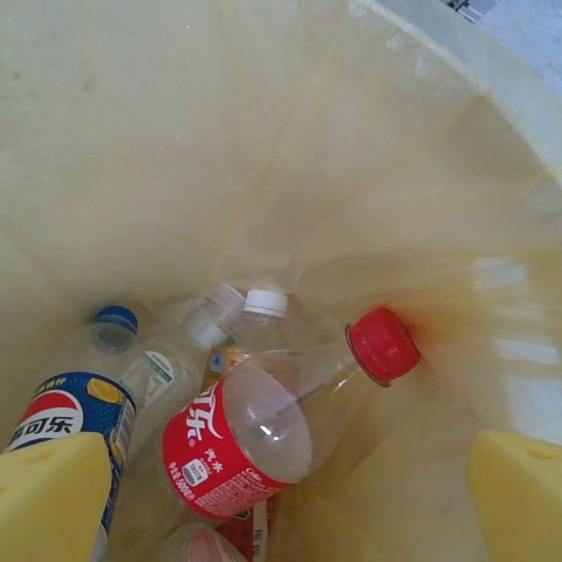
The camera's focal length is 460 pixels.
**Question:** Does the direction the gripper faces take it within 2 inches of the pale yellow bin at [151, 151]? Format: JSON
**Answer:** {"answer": false}

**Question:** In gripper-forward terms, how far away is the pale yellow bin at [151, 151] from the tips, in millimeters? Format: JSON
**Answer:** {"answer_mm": 148}

